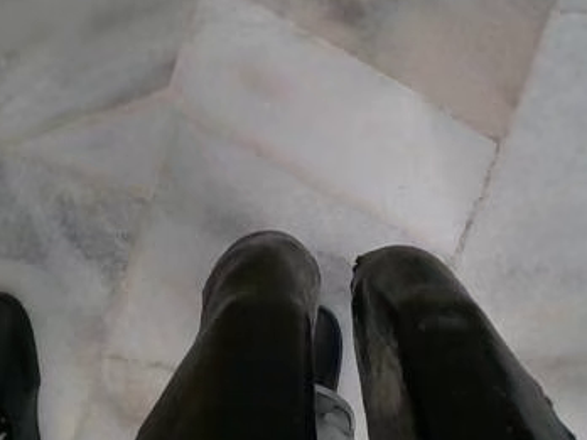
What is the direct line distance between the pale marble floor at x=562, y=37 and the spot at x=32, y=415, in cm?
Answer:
About 60.7 centimeters.
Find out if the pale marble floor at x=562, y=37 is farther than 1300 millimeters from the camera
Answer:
No.
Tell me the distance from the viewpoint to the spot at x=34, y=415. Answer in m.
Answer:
0.636 meters from the camera.
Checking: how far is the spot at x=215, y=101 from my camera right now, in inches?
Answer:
Close to 25.5 inches.
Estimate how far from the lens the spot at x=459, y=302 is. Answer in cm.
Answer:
Around 7.7 centimeters.
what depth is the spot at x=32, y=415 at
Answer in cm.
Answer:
The spot at x=32, y=415 sits about 63.6 centimeters away.
